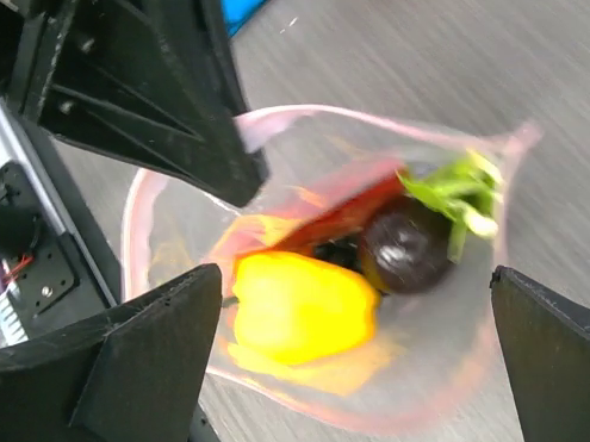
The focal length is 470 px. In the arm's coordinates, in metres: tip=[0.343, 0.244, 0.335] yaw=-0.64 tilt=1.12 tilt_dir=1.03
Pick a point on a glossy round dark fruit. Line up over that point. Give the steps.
Glossy round dark fruit: pixel (404, 238)
Spot straight below the gripper: (425, 315)
Offset right in the picture: about 0.001 m
Offset up in the picture: about 0.038 m
Picture right, in the arm's axes = (cos(yaw), sin(yaw)) = (cos(-0.64), sin(-0.64)) = (0.802, -0.597)
Picture up, in the arm's axes = (-sin(yaw), cos(yaw)) = (0.597, 0.802)
Move = offset right * picture right + offset up * picture up = 0.001 * (0.802, -0.597) + 0.038 * (0.597, 0.802) = (0.023, 0.030) m
Target = tip + move = (0.343, 0.244) + (0.023, 0.030) = (0.366, 0.274) m
Length of the move = sqrt(0.023^2 + 0.030^2) = 0.038 m
Already lined up (within 0.02 m)? 0.038 >= 0.02, so no
